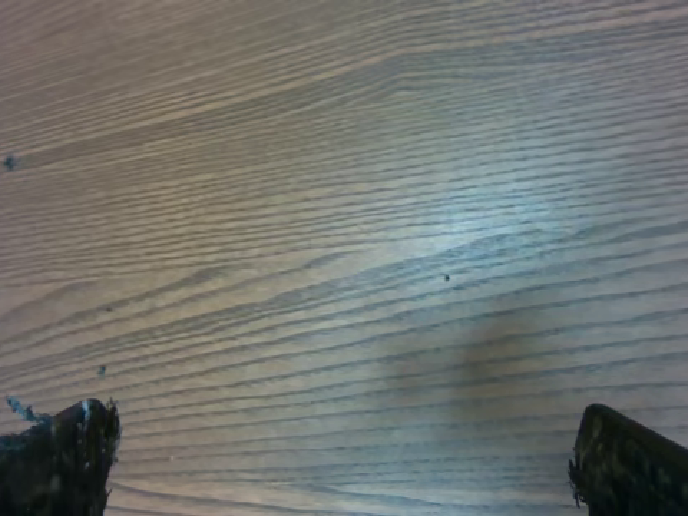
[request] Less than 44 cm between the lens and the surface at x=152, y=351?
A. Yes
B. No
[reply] A. Yes
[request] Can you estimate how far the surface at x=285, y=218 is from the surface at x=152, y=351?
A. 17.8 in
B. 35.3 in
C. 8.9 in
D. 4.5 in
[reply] D. 4.5 in
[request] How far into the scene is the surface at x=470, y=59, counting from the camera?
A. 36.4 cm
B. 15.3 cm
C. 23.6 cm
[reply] C. 23.6 cm
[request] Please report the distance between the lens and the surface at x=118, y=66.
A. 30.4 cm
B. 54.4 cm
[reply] A. 30.4 cm
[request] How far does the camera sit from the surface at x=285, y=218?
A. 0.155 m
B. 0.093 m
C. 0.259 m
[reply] C. 0.259 m
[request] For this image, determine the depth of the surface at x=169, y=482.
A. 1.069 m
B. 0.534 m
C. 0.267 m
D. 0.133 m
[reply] C. 0.267 m
